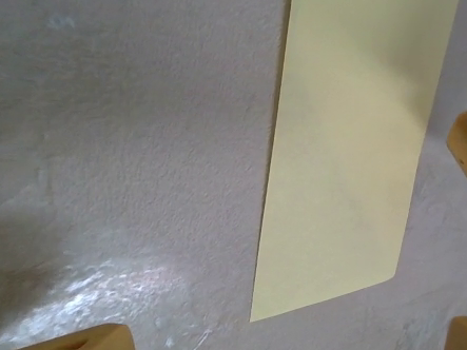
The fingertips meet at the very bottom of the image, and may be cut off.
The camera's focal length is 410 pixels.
Measured at the fingertips, my distance to the sheet @ column 355, row 137 is 0.107 m.
